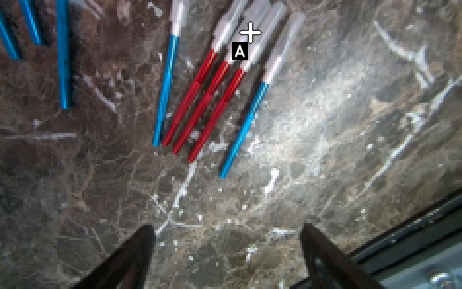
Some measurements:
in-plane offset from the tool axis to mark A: 1.8 cm to the right, 10.1 cm up
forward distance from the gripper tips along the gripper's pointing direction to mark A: 8.3 cm
